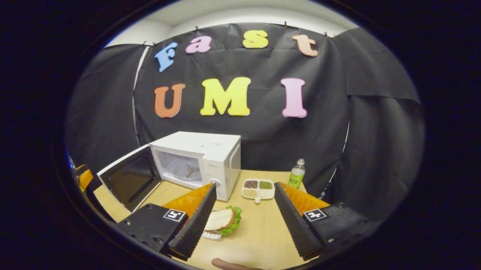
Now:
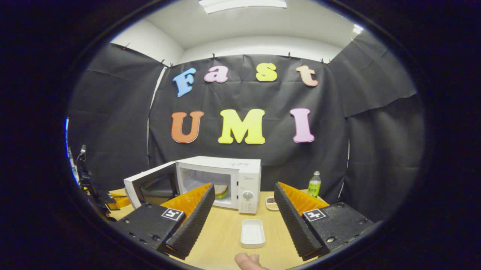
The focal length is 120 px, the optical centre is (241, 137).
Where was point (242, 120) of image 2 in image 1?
[225, 89]
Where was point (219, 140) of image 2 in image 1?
[201, 112]
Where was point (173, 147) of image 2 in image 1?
[158, 123]
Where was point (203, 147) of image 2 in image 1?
[185, 120]
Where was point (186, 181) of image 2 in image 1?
[165, 161]
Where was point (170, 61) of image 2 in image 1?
[152, 40]
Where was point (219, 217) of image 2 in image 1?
hidden
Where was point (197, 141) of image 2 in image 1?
[179, 114]
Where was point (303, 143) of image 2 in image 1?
[293, 118]
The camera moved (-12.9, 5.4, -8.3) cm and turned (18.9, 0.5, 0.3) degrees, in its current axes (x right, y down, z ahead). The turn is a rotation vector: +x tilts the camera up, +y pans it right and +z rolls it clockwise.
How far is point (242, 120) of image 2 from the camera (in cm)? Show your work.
In image 1: (225, 89)
Lens distortion: too large to triangulate
Depth: about 92.8 cm
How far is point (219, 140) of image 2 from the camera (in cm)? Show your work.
In image 1: (201, 112)
Lens distortion: too large to triangulate
Depth: about 92.6 cm
